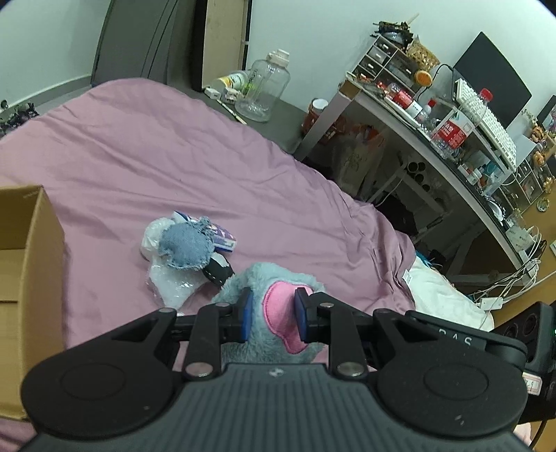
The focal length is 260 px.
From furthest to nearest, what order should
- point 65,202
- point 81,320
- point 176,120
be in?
point 176,120 > point 65,202 > point 81,320

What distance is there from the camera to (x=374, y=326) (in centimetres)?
9.0

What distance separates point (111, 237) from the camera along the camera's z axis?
25.5 cm

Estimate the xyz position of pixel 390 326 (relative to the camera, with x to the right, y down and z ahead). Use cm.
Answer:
(4.0, 3.3, 8.0)

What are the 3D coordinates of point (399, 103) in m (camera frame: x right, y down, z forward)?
(0.350, -0.365, 0.602)

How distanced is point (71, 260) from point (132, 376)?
0.805 ft

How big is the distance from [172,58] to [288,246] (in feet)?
2.00

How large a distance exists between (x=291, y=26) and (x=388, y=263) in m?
0.89

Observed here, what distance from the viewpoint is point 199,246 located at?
233 mm

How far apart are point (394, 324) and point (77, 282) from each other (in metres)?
0.28

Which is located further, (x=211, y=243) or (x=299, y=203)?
(x=299, y=203)

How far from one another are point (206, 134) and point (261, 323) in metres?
0.43

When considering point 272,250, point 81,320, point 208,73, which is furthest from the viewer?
point 208,73

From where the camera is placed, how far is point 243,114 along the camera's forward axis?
2.174ft

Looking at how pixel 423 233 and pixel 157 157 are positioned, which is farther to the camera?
pixel 423 233

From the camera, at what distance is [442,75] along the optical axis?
0.63 m

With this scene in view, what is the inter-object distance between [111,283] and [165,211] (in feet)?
0.40

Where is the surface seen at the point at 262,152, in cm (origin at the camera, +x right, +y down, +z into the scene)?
(-2.5, -16.1, 50.4)

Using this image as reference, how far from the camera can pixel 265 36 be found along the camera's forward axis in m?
0.79

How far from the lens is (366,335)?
3.64 inches

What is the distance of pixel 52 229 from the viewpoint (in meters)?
0.18

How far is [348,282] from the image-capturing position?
402mm
